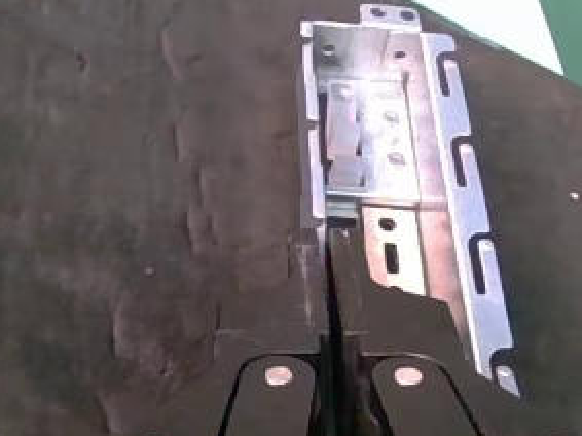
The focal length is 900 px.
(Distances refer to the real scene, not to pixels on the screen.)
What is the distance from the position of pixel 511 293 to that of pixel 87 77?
12.6 centimetres

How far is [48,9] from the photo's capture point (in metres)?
0.195

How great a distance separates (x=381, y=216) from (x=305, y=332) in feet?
0.207

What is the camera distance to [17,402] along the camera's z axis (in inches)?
5.79

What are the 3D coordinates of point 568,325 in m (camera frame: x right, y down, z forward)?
(0.078, 0.030, 0.251)

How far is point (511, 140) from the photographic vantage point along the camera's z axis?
0.282 metres

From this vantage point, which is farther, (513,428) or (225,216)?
(225,216)

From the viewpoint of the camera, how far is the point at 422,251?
188mm

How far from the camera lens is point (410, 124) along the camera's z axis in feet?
0.690

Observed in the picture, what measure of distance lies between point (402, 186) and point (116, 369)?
0.248ft

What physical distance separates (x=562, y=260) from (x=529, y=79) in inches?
2.92

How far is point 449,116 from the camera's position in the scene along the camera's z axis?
0.209m

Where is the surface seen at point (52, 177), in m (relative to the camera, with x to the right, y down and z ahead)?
(-0.046, -0.008, 0.174)

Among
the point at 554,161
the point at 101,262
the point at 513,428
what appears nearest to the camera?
the point at 513,428

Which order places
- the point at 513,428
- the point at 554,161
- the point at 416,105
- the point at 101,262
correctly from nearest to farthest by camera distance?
the point at 513,428, the point at 101,262, the point at 416,105, the point at 554,161

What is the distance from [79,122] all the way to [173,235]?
3.0cm

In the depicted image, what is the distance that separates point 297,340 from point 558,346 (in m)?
0.133

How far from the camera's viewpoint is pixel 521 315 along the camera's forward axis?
241 mm

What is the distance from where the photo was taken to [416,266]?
18.6 centimetres

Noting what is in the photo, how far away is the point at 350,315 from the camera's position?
0.139 metres

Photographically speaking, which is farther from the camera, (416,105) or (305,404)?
(416,105)

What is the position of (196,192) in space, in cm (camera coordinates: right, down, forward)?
(-2.1, -0.5, 19.5)

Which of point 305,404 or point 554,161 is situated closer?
point 305,404
